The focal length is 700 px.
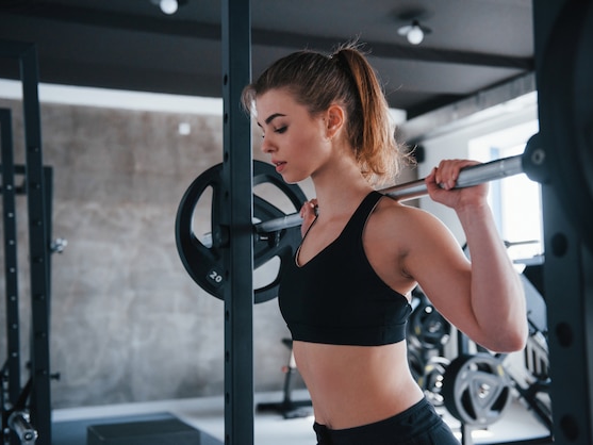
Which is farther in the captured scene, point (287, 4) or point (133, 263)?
point (133, 263)

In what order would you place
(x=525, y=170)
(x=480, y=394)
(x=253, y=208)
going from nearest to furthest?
(x=525, y=170) < (x=253, y=208) < (x=480, y=394)

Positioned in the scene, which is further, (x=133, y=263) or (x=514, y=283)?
(x=133, y=263)

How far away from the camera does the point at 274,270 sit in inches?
302

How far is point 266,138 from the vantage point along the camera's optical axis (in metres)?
1.36

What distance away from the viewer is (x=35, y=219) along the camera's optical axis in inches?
112

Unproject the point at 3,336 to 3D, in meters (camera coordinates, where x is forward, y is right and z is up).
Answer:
(6.60, -2.75, -1.08)

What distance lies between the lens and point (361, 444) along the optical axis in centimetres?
122

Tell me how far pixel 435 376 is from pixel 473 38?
2903 millimetres

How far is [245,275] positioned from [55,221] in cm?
567

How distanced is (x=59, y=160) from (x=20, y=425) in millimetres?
4522

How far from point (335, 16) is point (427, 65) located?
123cm

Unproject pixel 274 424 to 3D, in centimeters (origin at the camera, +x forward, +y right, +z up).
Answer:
(611, -20, -177)

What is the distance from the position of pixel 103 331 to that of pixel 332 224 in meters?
5.87

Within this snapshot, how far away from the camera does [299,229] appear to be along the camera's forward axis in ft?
5.70

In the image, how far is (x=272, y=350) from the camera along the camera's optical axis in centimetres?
738

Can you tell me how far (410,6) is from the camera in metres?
4.79

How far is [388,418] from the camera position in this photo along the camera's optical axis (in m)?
1.22

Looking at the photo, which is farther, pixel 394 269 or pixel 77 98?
pixel 77 98

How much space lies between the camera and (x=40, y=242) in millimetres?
2855

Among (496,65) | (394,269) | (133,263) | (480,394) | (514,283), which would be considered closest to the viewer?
(514,283)

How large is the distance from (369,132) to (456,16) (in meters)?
3.90

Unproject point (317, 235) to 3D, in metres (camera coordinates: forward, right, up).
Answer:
(1.41, 0.04, -0.03)
